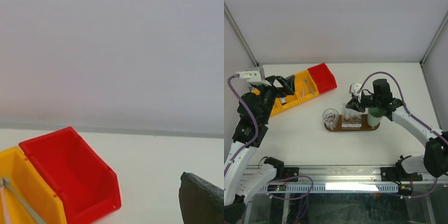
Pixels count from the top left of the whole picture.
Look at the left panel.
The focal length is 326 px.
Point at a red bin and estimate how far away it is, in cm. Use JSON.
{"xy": [70, 176], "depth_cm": 65.8}
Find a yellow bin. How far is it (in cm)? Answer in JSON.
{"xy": [29, 180], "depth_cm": 56.6}
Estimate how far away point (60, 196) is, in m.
0.526
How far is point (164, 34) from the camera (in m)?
0.665
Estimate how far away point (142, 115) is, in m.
0.818
